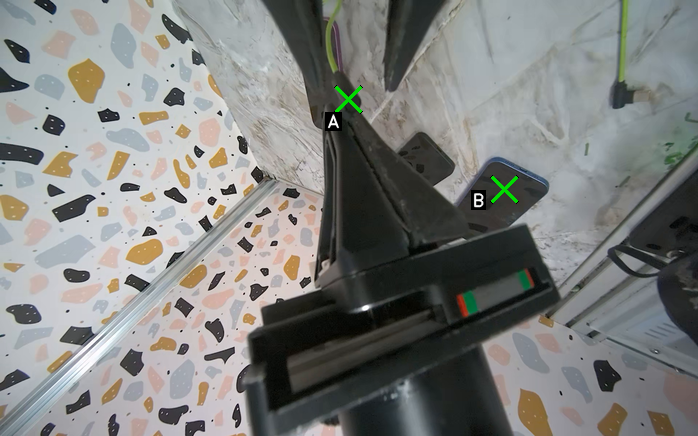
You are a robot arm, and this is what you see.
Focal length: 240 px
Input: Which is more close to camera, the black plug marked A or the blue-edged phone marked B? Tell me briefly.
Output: The black plug, by the look of it.
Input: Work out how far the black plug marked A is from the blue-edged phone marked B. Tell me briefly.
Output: Around 28.0 cm, point to point.
